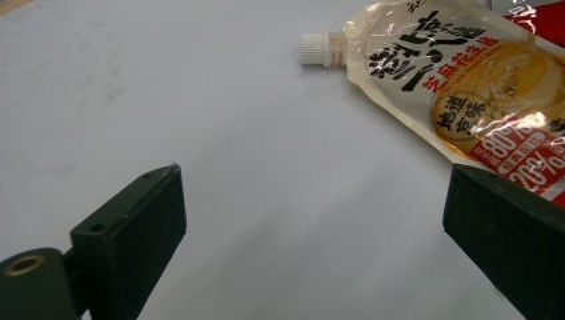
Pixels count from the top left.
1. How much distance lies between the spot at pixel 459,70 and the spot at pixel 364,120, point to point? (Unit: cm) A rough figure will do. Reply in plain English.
The direct distance between the spot at pixel 459,70 and the spot at pixel 364,120 works out to 5 cm.
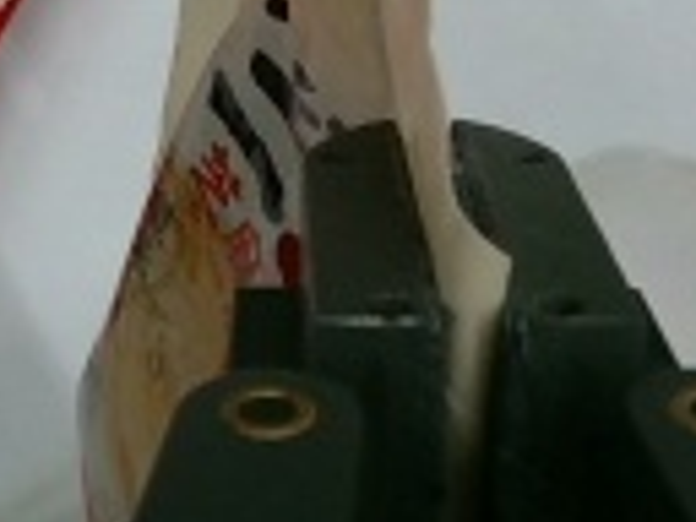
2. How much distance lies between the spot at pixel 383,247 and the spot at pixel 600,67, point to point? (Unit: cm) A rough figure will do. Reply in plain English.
The direct distance between the spot at pixel 383,247 and the spot at pixel 600,67 works out to 30 cm.
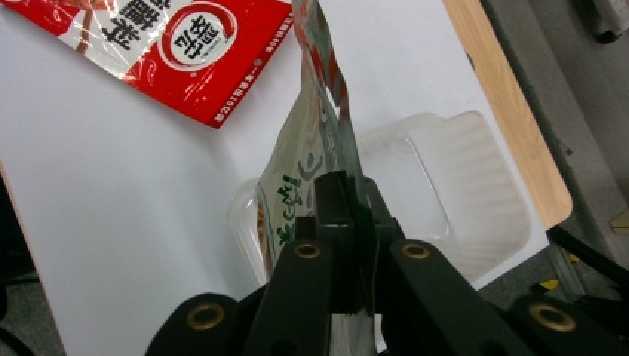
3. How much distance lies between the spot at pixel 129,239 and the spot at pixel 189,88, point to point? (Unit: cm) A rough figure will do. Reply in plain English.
The direct distance between the spot at pixel 129,239 and the spot at pixel 189,88 works out to 14 cm.
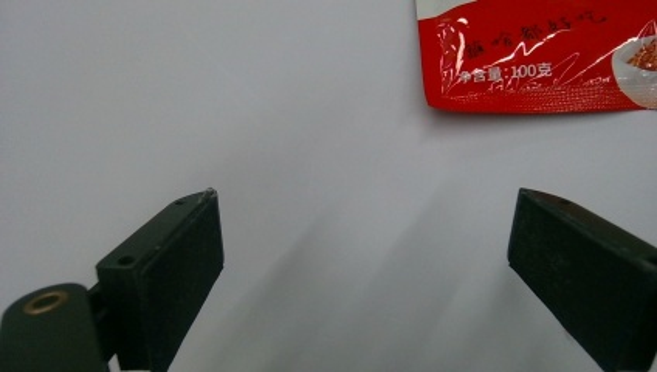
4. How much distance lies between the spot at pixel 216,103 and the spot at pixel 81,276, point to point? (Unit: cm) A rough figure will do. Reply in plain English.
The direct distance between the spot at pixel 216,103 and the spot at pixel 81,276 works out to 10 cm.
